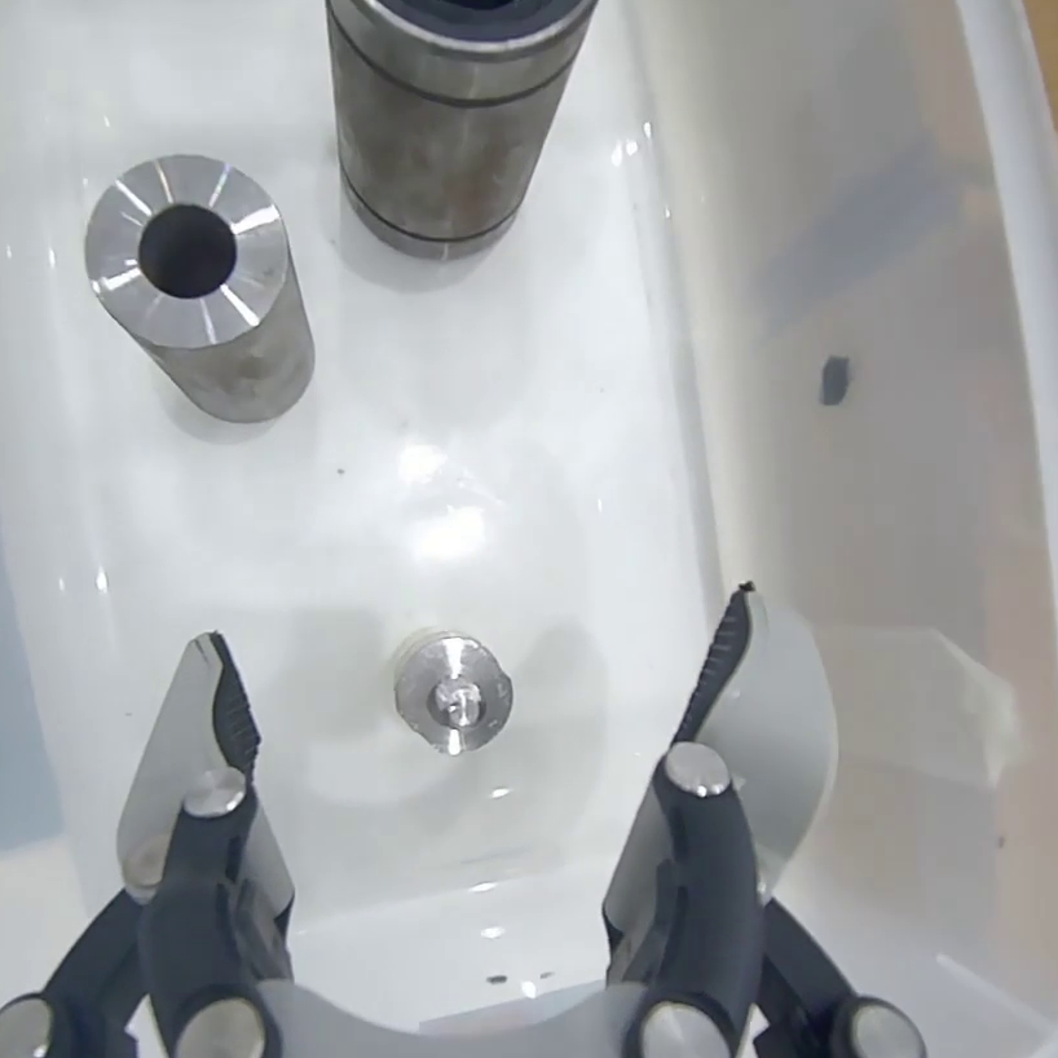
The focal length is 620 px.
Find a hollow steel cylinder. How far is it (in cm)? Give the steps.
Position in the image: (201, 303)
Edges: (143, 349), (282, 218)
Size in the image = √((282 - 143)² + (349 - 218)²) = 191 px
Physical size ≈ 3.6 cm
Distance = focal length · physical size / size in the image = 620 · 3.6 / 191 = 11.7 cm
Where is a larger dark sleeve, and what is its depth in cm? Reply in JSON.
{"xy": [450, 95], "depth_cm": 11.0}
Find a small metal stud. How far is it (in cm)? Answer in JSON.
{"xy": [457, 702], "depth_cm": 12.4}
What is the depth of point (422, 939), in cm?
17.8
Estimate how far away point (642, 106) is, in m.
0.174
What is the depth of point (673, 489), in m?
0.182
